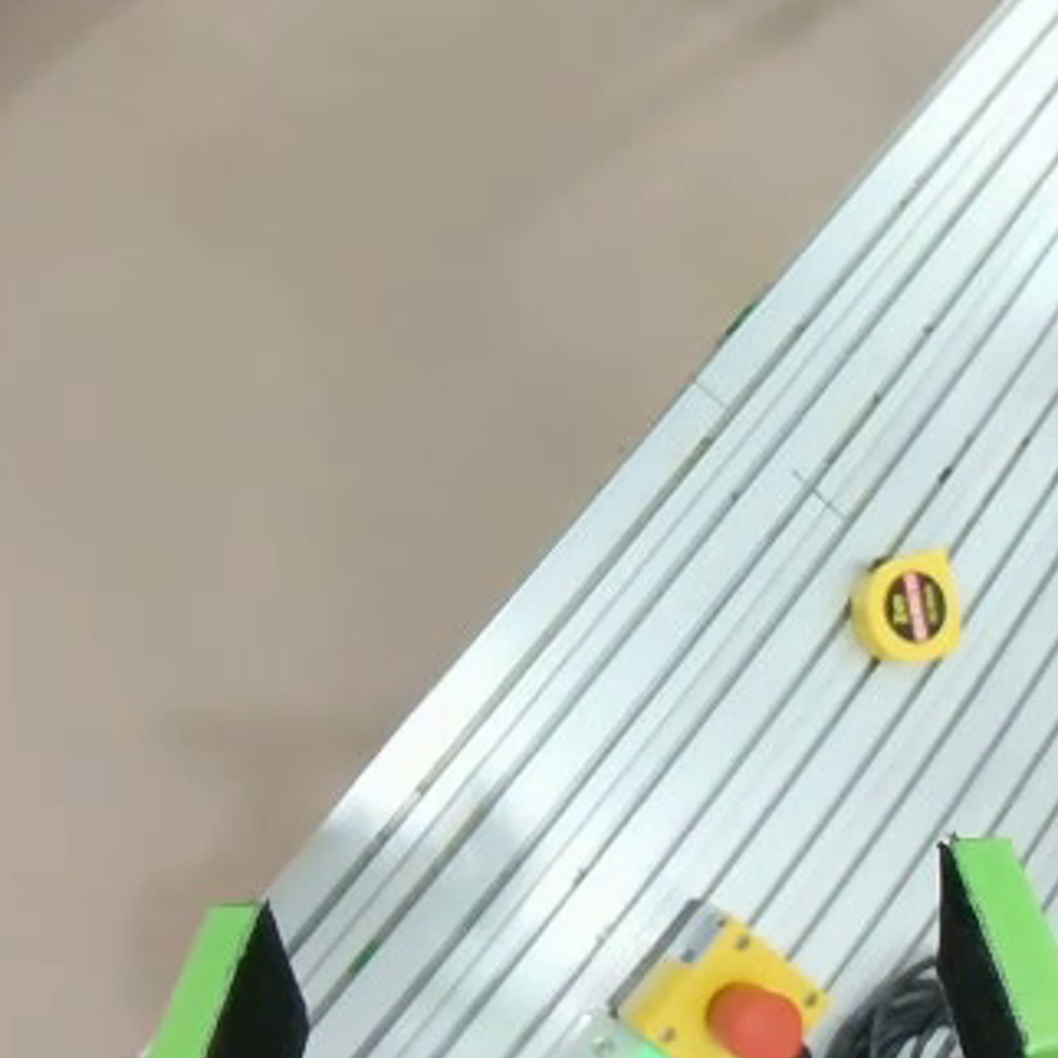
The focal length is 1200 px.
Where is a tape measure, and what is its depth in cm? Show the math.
Location: (901, 609)
Endpoints: (906, 556), (906, 662)
Size in the image = 662 - 556 = 106 px
True size: about 5.7 cm
Depth = focal length * true size / size in the image = 1200 * 5.7 / 106 = 64.5 cm
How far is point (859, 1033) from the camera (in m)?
0.611
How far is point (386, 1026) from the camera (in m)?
0.562
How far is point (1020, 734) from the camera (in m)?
0.673
